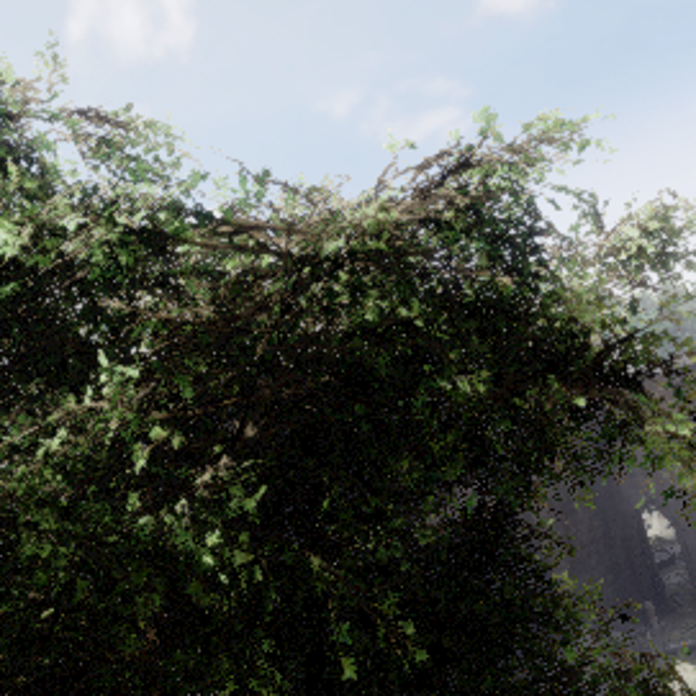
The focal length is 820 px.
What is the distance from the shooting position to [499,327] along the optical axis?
7066mm

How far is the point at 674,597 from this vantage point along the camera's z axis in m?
40.3

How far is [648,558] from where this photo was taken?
130 ft

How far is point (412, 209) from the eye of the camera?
16.0ft

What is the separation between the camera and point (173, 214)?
4.84 m

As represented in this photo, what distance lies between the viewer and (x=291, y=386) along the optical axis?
5677 millimetres
